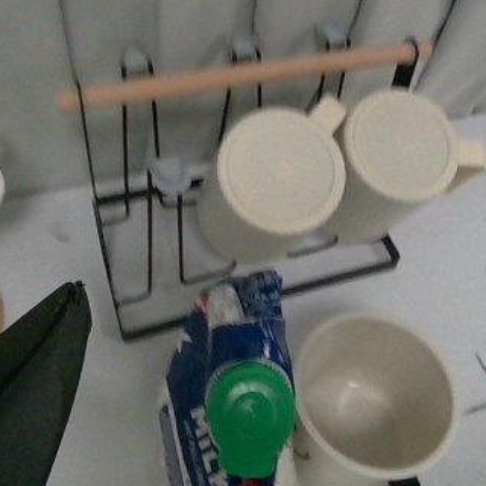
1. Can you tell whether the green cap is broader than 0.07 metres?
No.
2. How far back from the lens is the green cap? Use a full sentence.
The green cap sits 0.202 metres from the camera.
